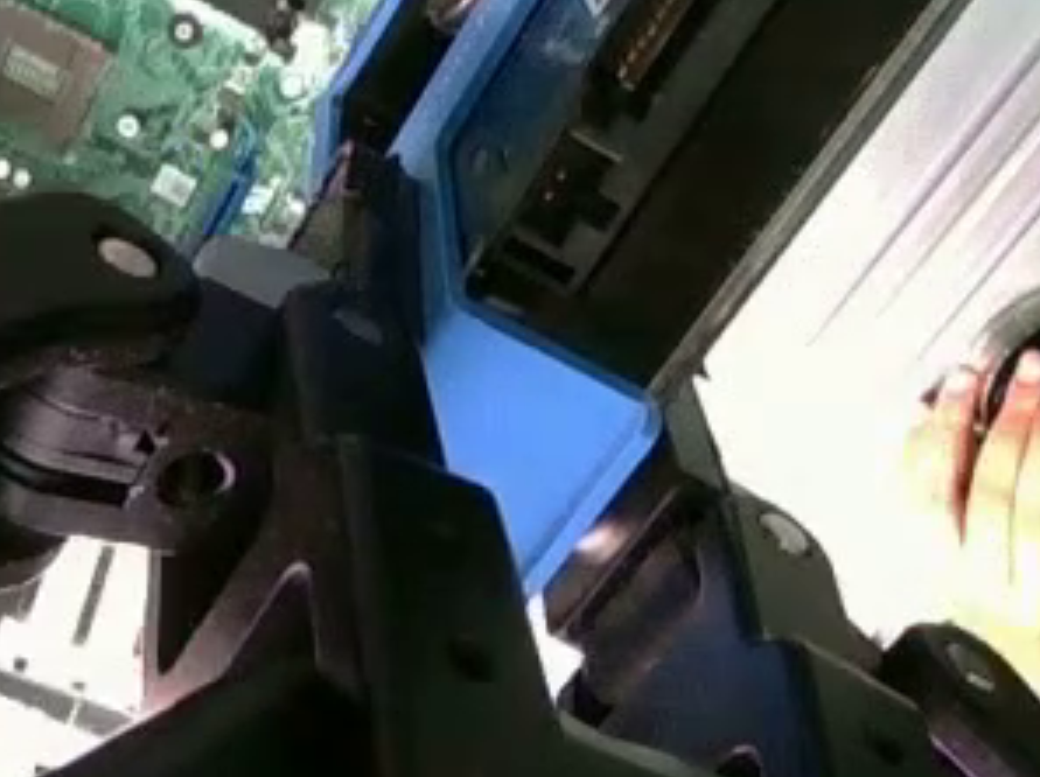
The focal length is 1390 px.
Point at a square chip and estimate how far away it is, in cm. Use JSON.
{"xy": [33, 71], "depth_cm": 45.8}
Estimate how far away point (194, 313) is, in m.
0.111
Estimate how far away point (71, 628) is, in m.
0.456
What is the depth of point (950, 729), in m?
0.114
